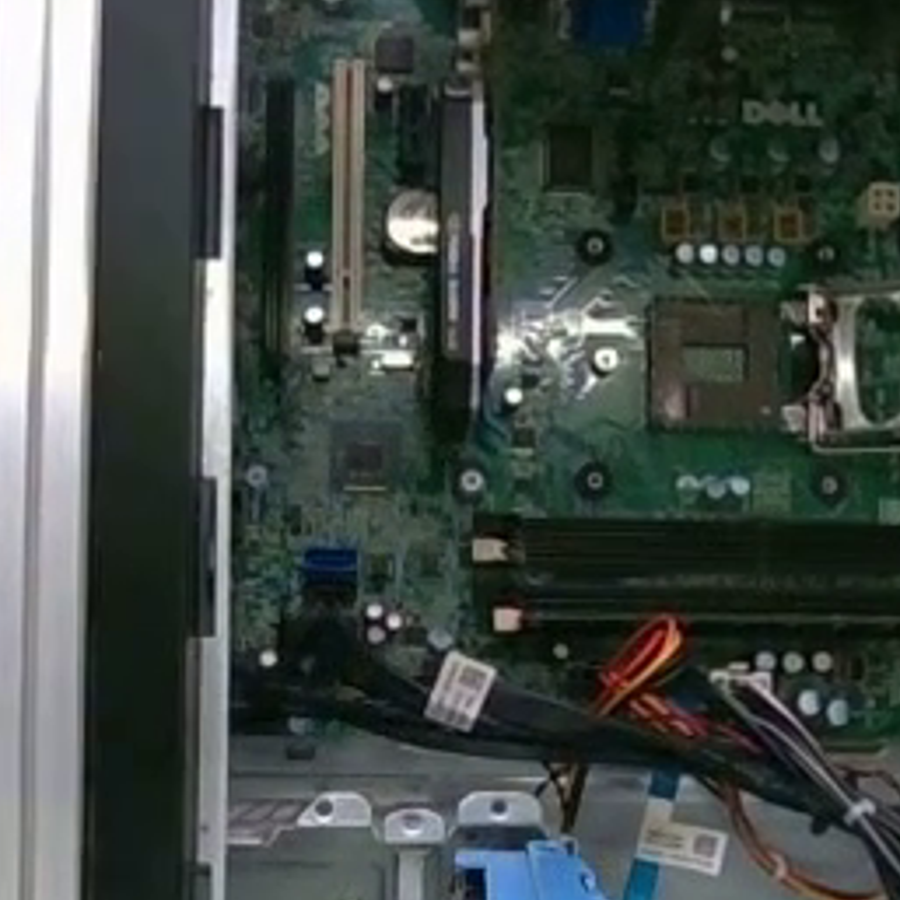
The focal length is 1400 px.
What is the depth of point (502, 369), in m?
0.44
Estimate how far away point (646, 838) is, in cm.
39.2
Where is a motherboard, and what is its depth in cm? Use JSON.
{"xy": [614, 313], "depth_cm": 44.0}
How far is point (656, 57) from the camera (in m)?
0.45
